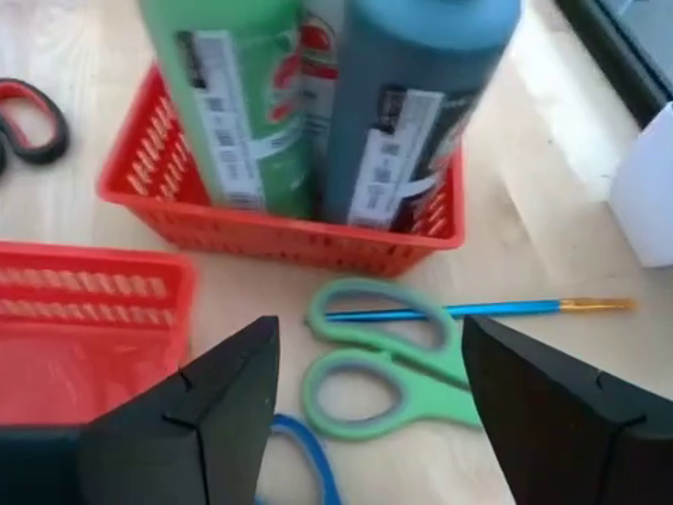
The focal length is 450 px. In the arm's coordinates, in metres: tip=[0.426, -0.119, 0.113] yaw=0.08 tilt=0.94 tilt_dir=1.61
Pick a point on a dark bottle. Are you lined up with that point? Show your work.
Dark bottle: pixel (415, 97)
Where the gripper would land if it went straight down: (338, 427)
Error right in the picture ≈ 0.014 m
Error up in the picture ≈ 0.062 m
Picture right, in the arm's axes = (cos(yaw), sin(yaw)) = (cos(0.08), sin(0.08)) = (0.997, 0.080)
Picture up, in the arm's axes = (-sin(yaw), cos(yaw)) = (-0.080, 0.997)
Move = error right · picture right + error up · picture up = 0.014 · (0.997, 0.080) + 0.062 · (-0.080, 0.997) = (0.009, 0.063) m
Goal = tip + move = (0.426, -0.119) + (0.009, 0.063) = (0.435, -0.056) m
Length of the move = √(0.009² + 0.063²) = 0.064 m
Lined up (within 0.02 m)? 0.064 ≥ 0.02, so no
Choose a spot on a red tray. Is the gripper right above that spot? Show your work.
Red tray: pixel (282, 230)
Where the gripper would land if it went straight down: (338, 427)
Error right in the picture ≈ -0.026 m
Error up in the picture ≈ 0.067 m
Picture right, in the arm's axes = (cos(yaw), sin(yaw)) = (cos(0.08), sin(0.08)) = (0.997, 0.080)
Picture up, in the arm's axes = (-sin(yaw), cos(yaw)) = (-0.080, 0.997)
Move = error right · picture right + error up · picture up = -0.026 · (0.997, 0.080) + 0.067 · (-0.080, 0.997) = (-0.031, 0.065) m
Goal = tip + move = (0.426, -0.119) + (-0.031, 0.065) = (0.395, -0.054) m
Length of the move = √((-0.031)² + 0.065²) = 0.072 m
Lined up (within 0.02 m)? 0.072 ≥ 0.02, so no
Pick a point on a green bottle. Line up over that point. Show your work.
Green bottle: pixel (226, 97)
Where the gripper would land if it went straight down: (338, 427)
Error right in the picture ≈ -0.043 m
Error up in the picture ≈ 0.080 m
Picture right, in the arm's axes = (cos(yaw), sin(yaw)) = (cos(0.08), sin(0.08)) = (0.997, 0.080)
Picture up, in the arm's axes = (-sin(yaw), cos(yaw)) = (-0.080, 0.997)
Move = error right · picture right + error up · picture up = -0.043 · (0.997, 0.080) + 0.080 · (-0.080, 0.997) = (-0.049, 0.076) m
Goal = tip + move = (0.426, -0.119) + (-0.049, 0.076) = (0.377, -0.043) m
Length of the move = √((-0.049)² + 0.076²) = 0.090 m
Lined up to begin with (within 0.02 m)? 0.090 ≥ 0.02, so no
